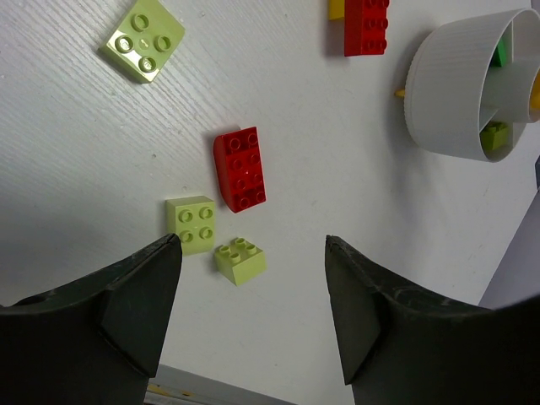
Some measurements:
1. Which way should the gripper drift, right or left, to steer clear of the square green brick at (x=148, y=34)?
right
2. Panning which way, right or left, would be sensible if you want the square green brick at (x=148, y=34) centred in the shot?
left
